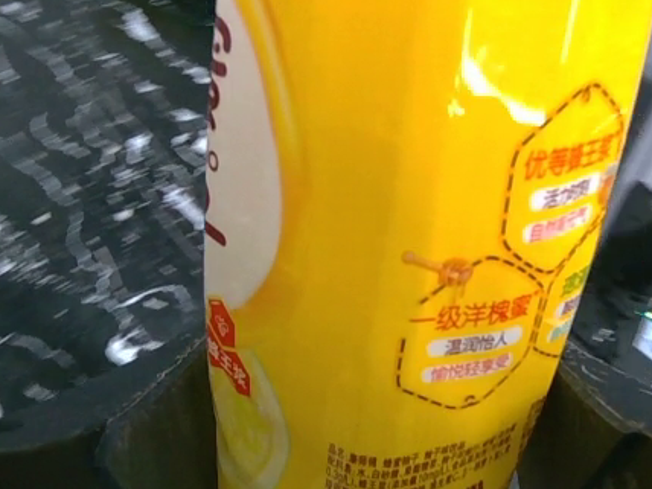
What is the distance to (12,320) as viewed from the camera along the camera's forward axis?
1.204ft

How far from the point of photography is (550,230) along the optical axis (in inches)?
2.76

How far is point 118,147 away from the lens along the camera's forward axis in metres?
0.425

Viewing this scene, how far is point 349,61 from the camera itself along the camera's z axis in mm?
63

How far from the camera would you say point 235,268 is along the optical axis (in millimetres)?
82

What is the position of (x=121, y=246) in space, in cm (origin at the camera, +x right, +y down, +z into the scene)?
(-13.3, 0.1, 40.2)

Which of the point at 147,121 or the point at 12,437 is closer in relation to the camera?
the point at 12,437

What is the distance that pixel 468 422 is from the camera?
0.266 ft

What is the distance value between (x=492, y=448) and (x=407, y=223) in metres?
0.042

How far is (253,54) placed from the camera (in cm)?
6.9

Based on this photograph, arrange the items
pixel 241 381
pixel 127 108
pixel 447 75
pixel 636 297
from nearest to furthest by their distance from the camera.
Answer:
pixel 447 75 → pixel 241 381 → pixel 127 108 → pixel 636 297

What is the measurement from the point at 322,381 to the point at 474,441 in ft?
0.080

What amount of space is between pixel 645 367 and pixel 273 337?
522mm

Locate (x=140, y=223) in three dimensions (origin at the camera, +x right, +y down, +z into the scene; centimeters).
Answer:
(-12.4, -1.4, 41.2)

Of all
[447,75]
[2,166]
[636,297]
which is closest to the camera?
[447,75]

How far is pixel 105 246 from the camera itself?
39.9 centimetres

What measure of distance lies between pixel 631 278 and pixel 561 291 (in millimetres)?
495

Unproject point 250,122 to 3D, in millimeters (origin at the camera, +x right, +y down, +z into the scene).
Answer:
(-9, -15, 72)

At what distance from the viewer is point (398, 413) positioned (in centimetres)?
7.8

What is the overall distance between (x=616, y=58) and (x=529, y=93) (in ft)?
0.043

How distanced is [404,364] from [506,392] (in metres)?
0.018

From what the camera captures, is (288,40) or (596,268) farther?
(596,268)

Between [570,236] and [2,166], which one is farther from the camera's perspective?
[2,166]
